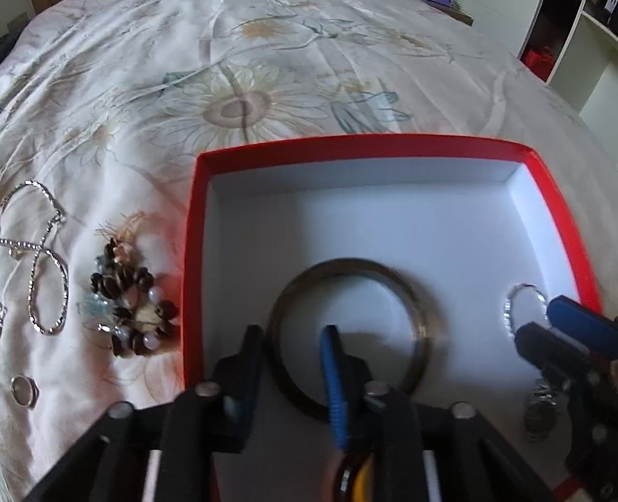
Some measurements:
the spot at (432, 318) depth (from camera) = 133 mm
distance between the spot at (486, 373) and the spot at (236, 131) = 206 mm
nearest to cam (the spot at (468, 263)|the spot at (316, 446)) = the spot at (316, 446)
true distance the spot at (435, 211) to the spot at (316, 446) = 138 mm
